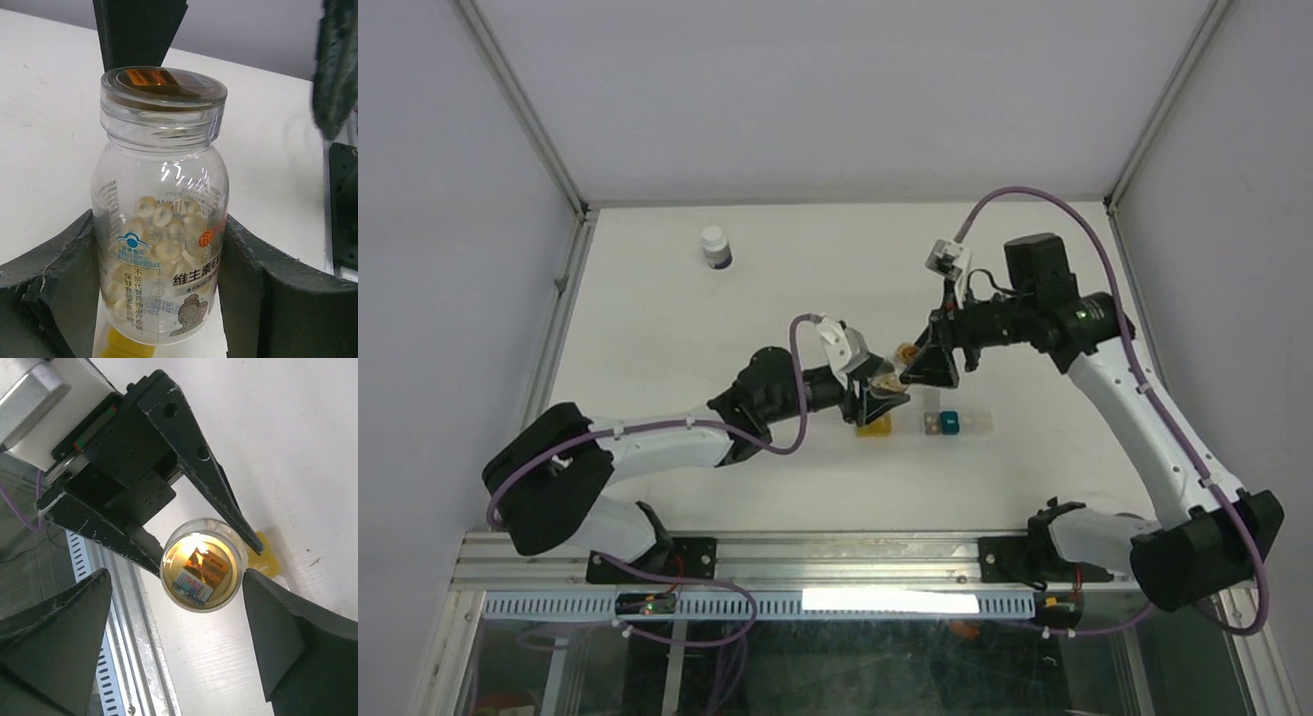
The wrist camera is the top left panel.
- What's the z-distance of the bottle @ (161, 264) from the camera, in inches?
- Maybe 4.0 inches.
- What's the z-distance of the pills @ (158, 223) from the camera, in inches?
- Maybe 3.8 inches.
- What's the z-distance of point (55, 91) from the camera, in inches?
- Maybe 18.9 inches.
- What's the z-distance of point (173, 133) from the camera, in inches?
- Maybe 3.4 inches.
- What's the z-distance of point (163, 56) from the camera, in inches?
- Maybe 5.2 inches.
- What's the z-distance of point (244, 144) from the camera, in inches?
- Maybe 17.9 inches.
